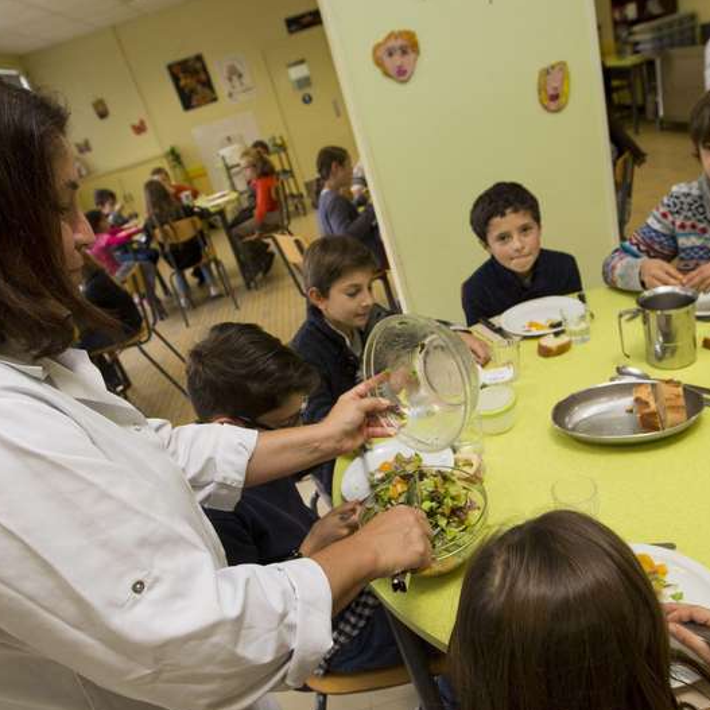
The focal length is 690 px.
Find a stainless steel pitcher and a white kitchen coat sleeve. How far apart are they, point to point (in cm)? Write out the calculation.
Stainless steel pitcher: at (664, 326), depth ≈ 109.4 cm
White kitchen coat sleeve: at (86, 558), depth ≈ 58.6 cm
Difference across the image ≈ 74.2 cm
Depth difference = 109.4 - 58.6 = 50.8 cm
Total distance = sqrt(difference across the image^2 + depth difference^2) = sqrt(74.2^2 + 50.8^2) = 89.9 cm
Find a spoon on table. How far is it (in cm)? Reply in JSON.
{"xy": [647, 377], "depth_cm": 109.1}
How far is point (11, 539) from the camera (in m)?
0.571
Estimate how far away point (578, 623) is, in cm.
62.5
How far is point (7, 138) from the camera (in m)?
0.652
